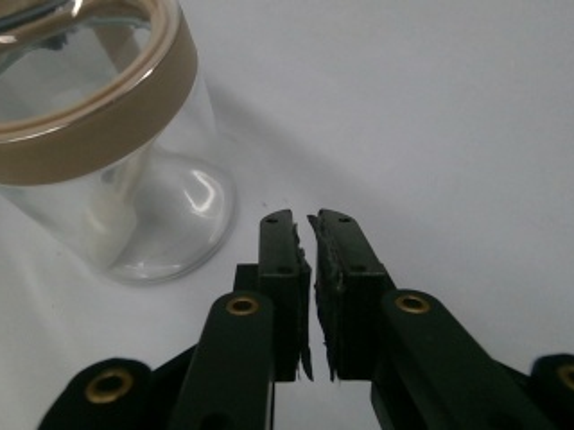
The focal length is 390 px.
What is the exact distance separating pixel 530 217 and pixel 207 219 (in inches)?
5.62

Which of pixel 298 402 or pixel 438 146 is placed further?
pixel 438 146

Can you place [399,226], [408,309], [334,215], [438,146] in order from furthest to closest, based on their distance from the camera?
[438,146], [399,226], [334,215], [408,309]

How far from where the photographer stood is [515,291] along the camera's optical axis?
156 mm

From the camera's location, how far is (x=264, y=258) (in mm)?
82

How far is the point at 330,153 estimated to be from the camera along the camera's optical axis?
0.646 feet

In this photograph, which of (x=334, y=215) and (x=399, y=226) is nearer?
(x=334, y=215)

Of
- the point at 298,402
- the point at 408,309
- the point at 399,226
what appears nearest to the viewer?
the point at 408,309

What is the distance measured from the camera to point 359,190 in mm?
184

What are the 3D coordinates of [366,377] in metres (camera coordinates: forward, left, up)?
(0.077, -0.016, -0.032)

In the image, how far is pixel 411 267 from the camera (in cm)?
16.3

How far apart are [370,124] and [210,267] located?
0.363 ft

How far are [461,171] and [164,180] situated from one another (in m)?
0.14

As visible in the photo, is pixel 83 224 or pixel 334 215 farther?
pixel 83 224

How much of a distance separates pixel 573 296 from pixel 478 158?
7.2 cm

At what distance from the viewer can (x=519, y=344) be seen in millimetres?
145

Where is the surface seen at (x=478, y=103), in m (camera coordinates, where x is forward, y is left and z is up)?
(0.209, -0.101, 0.059)

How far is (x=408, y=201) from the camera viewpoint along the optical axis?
180 mm

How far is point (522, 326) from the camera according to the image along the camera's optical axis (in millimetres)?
148

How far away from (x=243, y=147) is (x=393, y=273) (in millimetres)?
98

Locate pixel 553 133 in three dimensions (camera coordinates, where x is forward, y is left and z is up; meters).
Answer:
(0.196, -0.131, 0.040)

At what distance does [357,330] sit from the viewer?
0.07 metres

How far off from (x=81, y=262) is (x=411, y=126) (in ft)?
0.57
